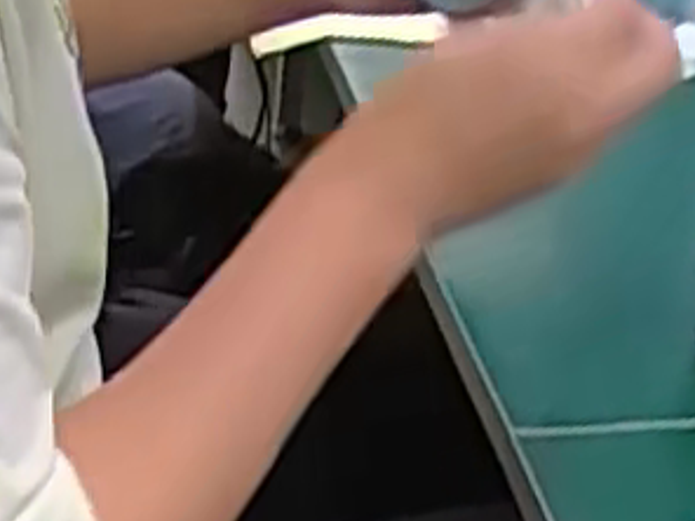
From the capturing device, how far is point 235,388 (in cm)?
53.2

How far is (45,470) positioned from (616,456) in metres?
0.264

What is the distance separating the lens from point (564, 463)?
633mm

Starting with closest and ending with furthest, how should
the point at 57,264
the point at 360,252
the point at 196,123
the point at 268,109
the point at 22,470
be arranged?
the point at 22,470 < the point at 360,252 < the point at 57,264 < the point at 196,123 < the point at 268,109

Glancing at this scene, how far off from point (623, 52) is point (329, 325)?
160mm

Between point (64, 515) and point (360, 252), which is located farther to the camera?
point (360, 252)

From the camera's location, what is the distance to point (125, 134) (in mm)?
1490

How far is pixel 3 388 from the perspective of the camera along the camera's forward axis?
18.38 inches

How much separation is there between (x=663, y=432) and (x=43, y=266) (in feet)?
0.869

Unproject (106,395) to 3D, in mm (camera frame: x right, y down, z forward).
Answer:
(-85, 48, 538)

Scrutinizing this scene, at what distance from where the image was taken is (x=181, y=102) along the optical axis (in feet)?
4.629

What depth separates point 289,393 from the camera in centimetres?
54.9

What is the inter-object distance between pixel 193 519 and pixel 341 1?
44.0 cm

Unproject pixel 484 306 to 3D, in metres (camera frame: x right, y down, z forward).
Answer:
(0.089, 0.030, 0.985)

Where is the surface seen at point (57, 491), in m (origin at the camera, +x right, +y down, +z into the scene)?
(-0.090, 0.072, 0.474)

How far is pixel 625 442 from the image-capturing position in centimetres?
63.8

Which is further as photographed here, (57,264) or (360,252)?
(57,264)

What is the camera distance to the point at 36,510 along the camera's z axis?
465 millimetres

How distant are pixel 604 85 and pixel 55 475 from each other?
26.4 cm

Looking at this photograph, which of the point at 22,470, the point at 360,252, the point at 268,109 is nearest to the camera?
the point at 22,470

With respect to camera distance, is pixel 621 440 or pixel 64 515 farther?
pixel 621 440

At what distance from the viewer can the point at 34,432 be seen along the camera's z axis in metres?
0.473

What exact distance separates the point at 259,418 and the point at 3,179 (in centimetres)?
13.2
